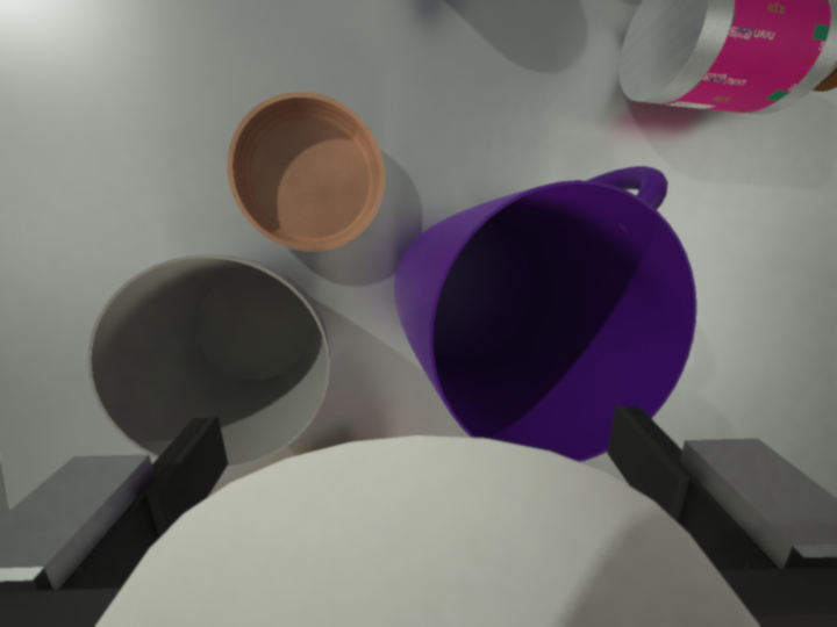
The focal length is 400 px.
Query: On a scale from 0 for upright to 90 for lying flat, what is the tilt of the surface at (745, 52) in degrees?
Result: 60°
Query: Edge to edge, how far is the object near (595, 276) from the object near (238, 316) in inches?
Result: 1.4 in
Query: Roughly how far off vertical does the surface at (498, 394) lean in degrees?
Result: 2°
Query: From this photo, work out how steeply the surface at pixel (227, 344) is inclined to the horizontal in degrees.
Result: 0°
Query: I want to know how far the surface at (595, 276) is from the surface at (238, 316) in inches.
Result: 7.6 in
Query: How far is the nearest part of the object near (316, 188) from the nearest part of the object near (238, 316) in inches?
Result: 0.5 in
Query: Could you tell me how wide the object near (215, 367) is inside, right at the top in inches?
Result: 3.4 in
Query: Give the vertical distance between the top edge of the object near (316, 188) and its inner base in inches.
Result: 0.7 in
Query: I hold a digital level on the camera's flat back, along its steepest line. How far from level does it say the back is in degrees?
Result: 15°
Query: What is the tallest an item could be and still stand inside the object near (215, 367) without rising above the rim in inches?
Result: 2.9 in
